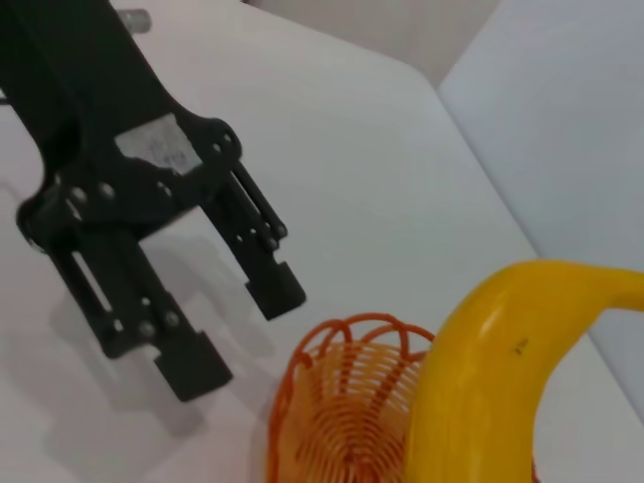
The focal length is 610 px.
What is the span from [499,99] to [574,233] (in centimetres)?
15.3

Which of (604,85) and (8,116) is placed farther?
(604,85)

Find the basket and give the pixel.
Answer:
(348, 403)

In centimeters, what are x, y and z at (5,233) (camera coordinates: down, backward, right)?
(-0.4, -25.8, -13.5)

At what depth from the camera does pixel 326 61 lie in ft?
1.701

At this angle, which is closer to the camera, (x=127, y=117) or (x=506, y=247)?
(x=127, y=117)

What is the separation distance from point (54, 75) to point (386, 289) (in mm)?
226

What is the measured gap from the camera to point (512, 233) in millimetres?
467

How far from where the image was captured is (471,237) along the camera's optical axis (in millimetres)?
435

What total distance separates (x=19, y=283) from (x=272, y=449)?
0.120 meters

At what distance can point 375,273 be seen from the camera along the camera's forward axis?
1.168 ft

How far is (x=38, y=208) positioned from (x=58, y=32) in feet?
0.160

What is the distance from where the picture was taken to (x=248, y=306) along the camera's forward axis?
29.3cm

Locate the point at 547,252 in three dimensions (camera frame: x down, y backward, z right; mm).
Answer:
(7, -482, 172)

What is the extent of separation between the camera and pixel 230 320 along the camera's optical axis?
0.927 feet

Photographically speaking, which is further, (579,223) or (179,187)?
(579,223)

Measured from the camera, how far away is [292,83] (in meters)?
0.465

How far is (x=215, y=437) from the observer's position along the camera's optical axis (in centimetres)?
24.0
